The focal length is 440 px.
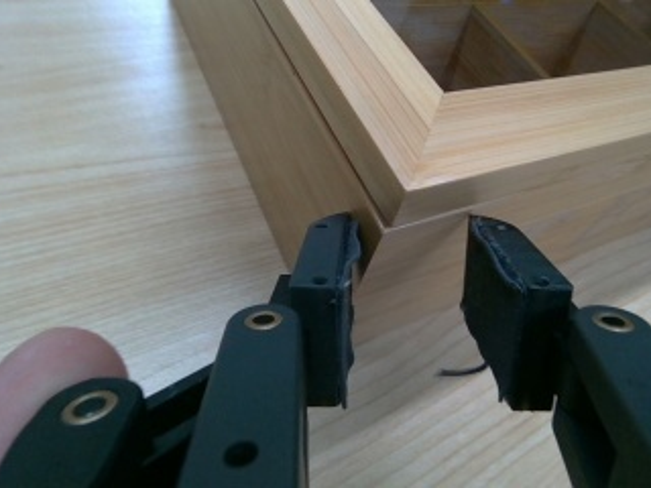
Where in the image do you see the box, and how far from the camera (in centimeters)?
(548, 123), 9.9 centimeters

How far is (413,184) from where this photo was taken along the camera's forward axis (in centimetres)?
8.3

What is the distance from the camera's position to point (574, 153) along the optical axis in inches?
3.79

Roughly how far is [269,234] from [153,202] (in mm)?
46

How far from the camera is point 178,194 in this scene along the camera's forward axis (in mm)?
179

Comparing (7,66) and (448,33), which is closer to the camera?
(7,66)

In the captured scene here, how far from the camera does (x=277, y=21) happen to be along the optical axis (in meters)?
0.122

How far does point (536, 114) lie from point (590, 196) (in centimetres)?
5.0

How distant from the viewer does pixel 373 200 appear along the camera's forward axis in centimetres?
9.3

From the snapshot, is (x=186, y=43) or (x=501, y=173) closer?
(x=501, y=173)

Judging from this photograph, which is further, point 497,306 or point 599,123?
point 599,123

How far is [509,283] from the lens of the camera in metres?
0.073

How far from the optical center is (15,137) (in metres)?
0.182

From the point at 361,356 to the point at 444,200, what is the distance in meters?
0.082

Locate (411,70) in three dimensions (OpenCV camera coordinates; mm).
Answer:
(20, -41, 101)

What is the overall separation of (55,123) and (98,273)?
75 millimetres

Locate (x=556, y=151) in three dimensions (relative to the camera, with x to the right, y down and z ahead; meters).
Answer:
(0.052, -0.021, 0.095)

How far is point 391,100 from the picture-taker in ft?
0.310
